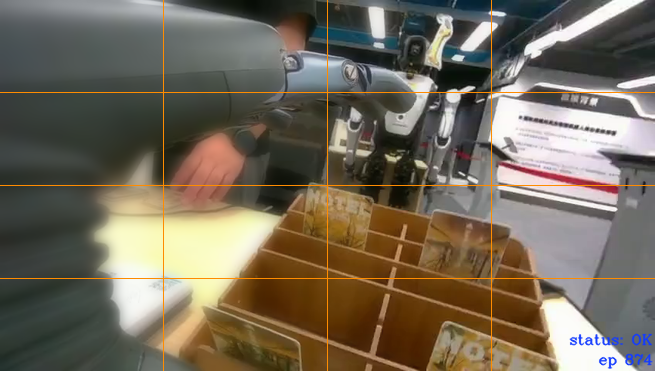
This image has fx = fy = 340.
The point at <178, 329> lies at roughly 11 in from the camera.
